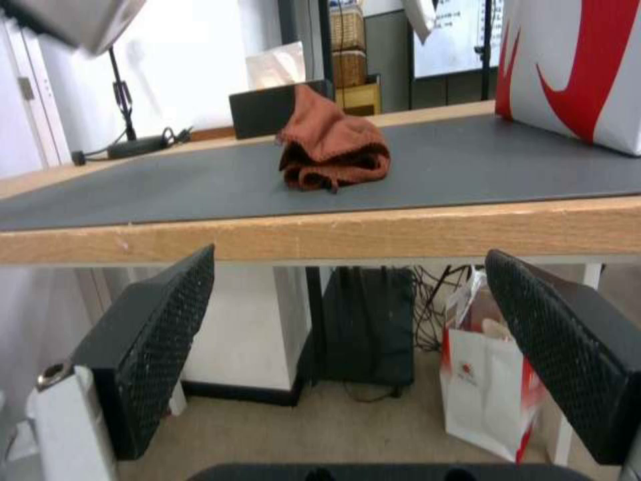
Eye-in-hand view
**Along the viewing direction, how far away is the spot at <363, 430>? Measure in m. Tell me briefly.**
The camera is 1.077m from the spot at <363, 430>.

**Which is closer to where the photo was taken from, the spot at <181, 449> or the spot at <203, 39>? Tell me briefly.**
the spot at <203, 39>

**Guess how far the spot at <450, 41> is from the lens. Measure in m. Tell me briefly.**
Looks like 2.191m.

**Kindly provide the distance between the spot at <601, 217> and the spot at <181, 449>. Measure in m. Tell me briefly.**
Best guess: 1.252m.

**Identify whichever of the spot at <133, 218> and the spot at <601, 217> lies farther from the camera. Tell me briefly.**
The spot at <133, 218> is further away.

